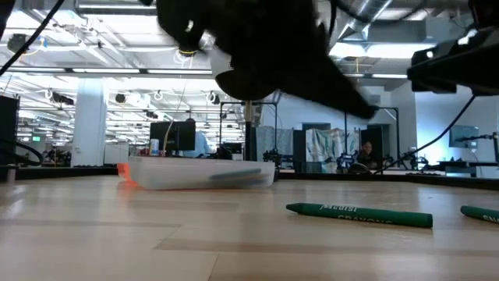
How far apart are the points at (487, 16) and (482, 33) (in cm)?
2.0
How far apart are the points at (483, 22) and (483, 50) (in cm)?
7.5
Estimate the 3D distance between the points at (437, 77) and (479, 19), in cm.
10.9
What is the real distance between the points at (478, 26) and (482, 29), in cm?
0.5
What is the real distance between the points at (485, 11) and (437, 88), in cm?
8.9
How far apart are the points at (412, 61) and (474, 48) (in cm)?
7.5
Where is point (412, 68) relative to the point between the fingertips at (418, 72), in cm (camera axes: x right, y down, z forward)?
0.0, -0.7, 0.9
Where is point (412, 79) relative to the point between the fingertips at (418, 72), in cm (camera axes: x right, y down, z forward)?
0.1, 0.4, 1.1
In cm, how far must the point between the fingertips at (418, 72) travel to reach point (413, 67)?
1.2
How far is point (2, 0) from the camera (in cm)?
34.6
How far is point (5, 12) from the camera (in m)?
0.354
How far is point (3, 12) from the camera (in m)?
0.352
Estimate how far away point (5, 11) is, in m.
0.353
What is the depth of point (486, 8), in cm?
26.6
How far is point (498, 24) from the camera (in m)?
0.264
